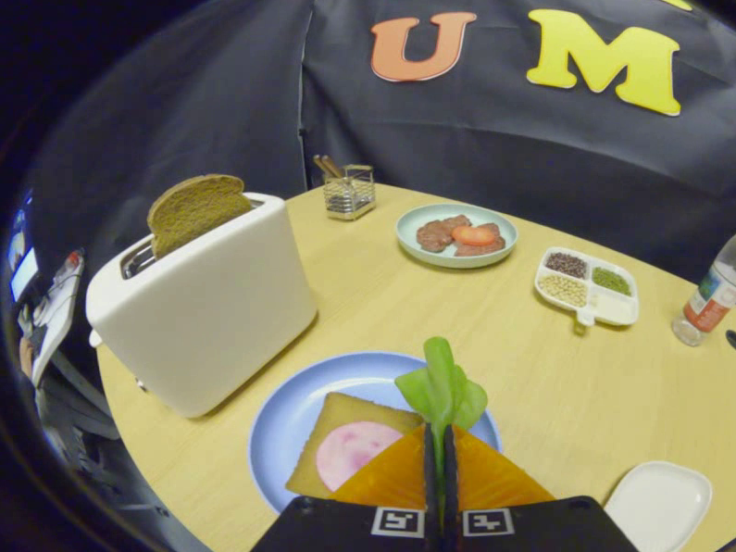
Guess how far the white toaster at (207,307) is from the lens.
about 22.1 centimeters
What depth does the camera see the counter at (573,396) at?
about 21.4 centimeters
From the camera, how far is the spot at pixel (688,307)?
about 21.2 centimeters
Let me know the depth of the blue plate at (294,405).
about 23.7 centimeters
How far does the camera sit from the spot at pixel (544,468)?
about 16.1 centimeters
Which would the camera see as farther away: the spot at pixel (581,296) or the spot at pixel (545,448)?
the spot at pixel (581,296)
